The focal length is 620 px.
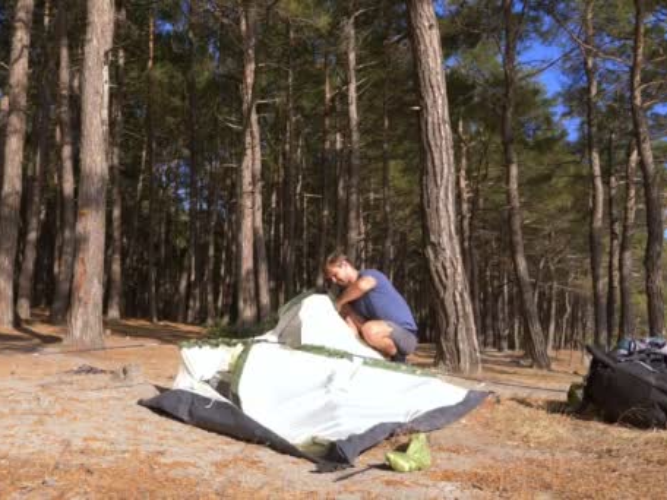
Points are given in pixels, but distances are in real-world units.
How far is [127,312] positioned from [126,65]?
568 inches

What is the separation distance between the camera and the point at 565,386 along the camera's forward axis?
7076mm

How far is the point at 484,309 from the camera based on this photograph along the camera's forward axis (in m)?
29.5

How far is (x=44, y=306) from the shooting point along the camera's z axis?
20.2m

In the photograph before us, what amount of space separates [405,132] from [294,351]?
15.5m

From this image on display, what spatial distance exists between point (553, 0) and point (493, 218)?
12.1 metres

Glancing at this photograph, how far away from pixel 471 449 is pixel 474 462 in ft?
0.94

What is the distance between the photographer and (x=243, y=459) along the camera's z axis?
2.82 m

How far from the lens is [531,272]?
28900 millimetres

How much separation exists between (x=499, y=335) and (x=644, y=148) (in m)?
14.9

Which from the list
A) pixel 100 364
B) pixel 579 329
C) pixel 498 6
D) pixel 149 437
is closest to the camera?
pixel 149 437

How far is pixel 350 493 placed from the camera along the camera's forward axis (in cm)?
243

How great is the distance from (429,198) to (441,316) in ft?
3.93

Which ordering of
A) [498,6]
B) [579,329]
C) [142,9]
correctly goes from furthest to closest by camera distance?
1. [579,329]
2. [142,9]
3. [498,6]

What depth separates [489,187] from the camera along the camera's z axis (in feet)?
67.6

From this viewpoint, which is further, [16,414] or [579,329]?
[579,329]

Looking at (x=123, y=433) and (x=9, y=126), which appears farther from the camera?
(x=9, y=126)

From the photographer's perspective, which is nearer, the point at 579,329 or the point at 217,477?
the point at 217,477

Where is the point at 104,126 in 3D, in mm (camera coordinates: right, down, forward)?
(-3037, -1640, 8091)

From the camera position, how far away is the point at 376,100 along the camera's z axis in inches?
703

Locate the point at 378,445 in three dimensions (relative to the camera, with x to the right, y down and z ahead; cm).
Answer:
(23, 101, 319)

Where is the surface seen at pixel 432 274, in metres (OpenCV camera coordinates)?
(0.99, 0.24, 6.24)

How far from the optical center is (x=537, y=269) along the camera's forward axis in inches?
1011
